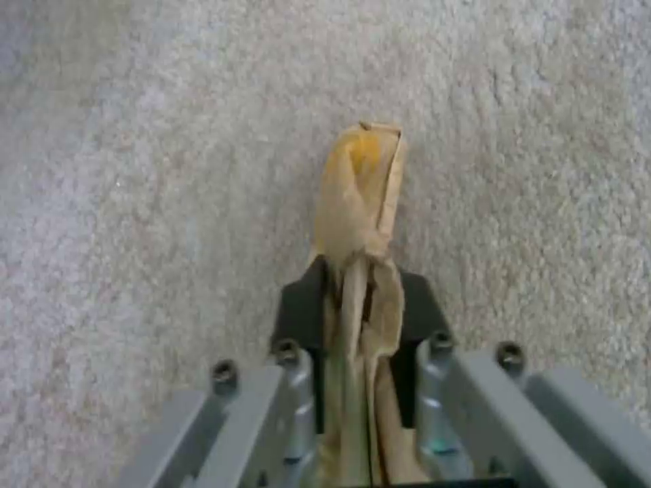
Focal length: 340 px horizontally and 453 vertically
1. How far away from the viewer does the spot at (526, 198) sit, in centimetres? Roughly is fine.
About 14 centimetres.
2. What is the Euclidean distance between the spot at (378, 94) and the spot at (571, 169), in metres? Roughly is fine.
About 0.09 metres.
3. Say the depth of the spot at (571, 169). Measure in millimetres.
About 145 millimetres.
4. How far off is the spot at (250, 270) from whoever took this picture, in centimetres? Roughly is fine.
About 15 centimetres.
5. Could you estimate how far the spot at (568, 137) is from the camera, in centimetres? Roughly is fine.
About 15 centimetres.
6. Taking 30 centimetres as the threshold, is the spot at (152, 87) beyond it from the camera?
Nope.
